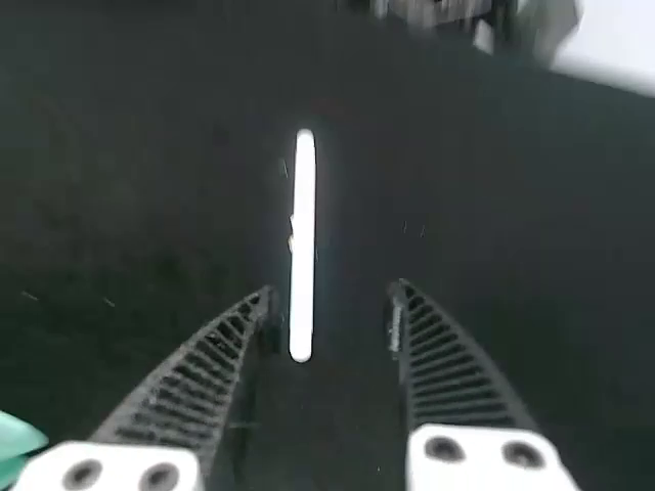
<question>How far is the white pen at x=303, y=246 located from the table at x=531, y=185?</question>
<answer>About 17.2 cm apart.</answer>
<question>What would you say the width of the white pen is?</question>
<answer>Somewhere near 1.6 cm.</answer>
